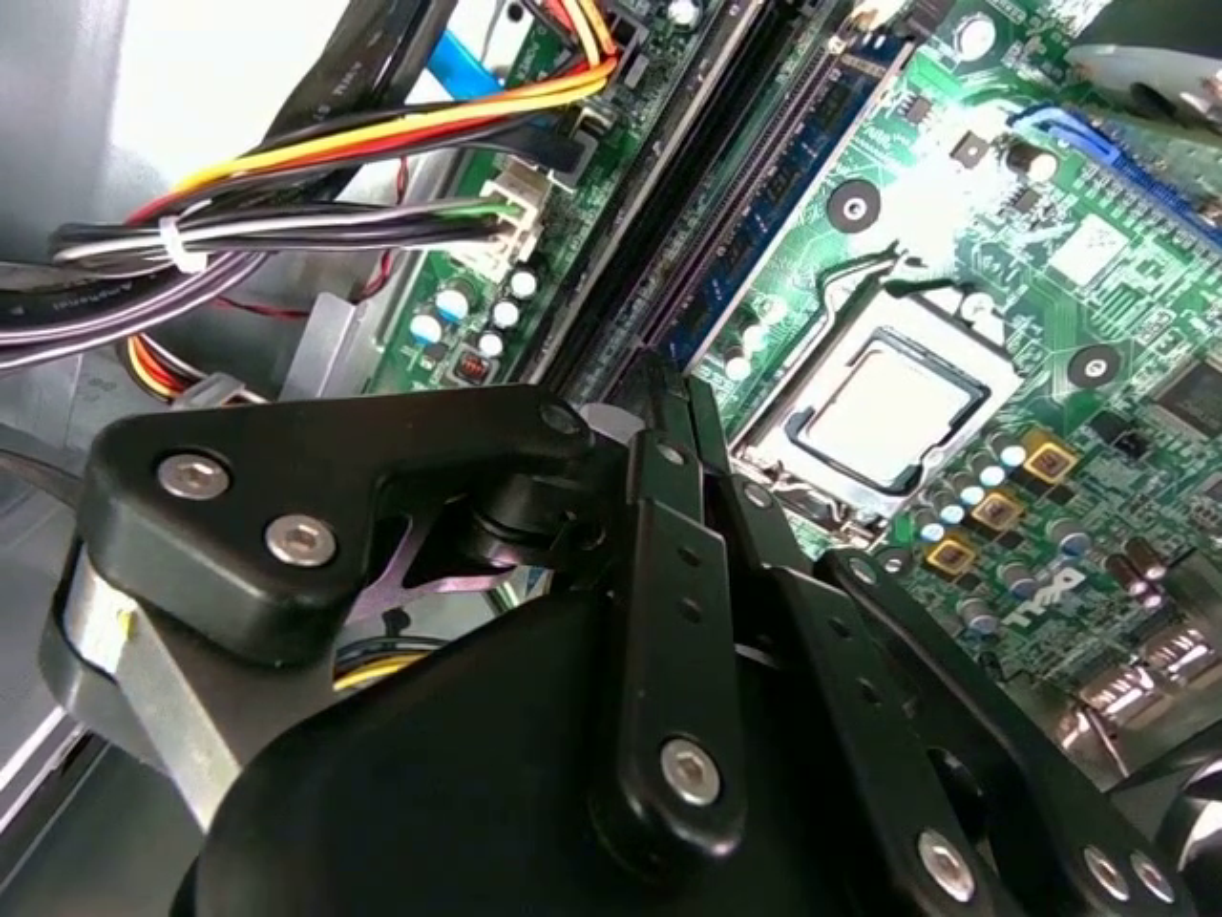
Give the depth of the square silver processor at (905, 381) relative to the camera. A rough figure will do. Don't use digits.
Seven inches
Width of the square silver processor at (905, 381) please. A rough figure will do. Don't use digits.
Two inches
